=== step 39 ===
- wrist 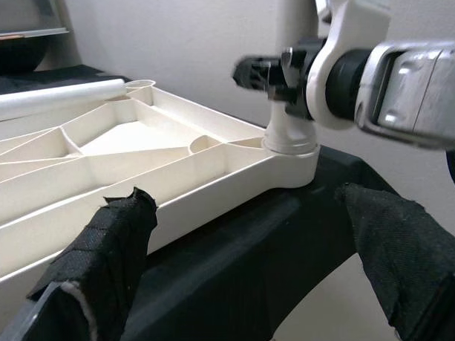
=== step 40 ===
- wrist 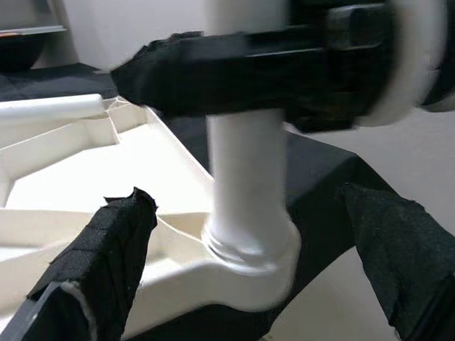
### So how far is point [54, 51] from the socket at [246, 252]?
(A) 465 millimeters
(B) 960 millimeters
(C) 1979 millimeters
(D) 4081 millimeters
B

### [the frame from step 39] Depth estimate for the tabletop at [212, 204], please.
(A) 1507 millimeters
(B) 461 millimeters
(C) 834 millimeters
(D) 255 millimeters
D

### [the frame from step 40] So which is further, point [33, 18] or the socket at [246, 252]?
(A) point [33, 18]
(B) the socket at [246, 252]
A

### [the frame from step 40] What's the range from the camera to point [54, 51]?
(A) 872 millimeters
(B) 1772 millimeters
A

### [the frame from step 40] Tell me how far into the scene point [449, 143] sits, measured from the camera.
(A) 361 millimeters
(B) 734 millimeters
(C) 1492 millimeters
A

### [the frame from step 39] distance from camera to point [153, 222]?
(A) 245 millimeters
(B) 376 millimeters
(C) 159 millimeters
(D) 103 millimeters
D

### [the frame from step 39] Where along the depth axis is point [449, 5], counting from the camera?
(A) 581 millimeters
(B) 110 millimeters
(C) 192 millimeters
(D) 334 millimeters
D

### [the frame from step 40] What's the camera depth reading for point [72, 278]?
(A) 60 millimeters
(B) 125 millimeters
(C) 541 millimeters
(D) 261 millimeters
A

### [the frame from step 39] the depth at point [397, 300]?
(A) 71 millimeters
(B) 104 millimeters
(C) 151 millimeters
A

